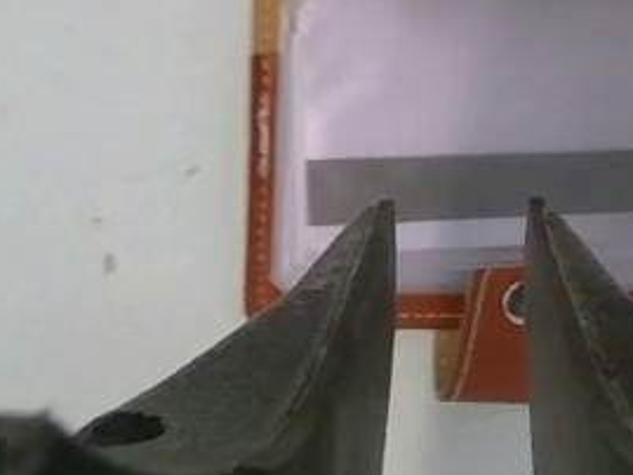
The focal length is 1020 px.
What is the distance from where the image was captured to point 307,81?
0.656 feet

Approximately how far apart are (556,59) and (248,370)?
12.8 centimetres

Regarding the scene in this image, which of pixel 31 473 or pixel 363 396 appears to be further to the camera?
pixel 363 396

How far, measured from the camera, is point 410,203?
20.3 cm

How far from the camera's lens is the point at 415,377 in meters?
0.227

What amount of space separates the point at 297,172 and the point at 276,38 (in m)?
0.027

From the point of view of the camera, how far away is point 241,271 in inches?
8.54

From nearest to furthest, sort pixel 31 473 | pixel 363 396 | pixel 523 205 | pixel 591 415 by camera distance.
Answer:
pixel 31 473, pixel 591 415, pixel 363 396, pixel 523 205

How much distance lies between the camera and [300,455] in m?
0.070

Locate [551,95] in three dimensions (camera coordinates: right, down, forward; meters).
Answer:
(0.048, -0.029, 0.200)

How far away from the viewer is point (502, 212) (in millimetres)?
203

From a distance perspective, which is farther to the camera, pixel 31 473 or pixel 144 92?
pixel 144 92

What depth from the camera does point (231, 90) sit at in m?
0.206

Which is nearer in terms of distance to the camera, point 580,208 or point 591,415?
point 591,415

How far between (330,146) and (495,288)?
0.142 feet

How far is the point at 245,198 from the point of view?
21.2cm

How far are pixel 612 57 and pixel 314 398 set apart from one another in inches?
5.39

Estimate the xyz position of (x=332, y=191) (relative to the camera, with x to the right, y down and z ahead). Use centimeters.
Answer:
(0.4, -0.9, 20.3)

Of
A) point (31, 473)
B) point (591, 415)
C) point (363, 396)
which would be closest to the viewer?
point (31, 473)

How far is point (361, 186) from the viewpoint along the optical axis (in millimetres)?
203

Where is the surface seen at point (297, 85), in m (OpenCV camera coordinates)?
(-0.003, -0.030, 0.200)

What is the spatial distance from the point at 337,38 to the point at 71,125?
5.5 centimetres

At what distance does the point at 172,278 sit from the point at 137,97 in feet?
0.125
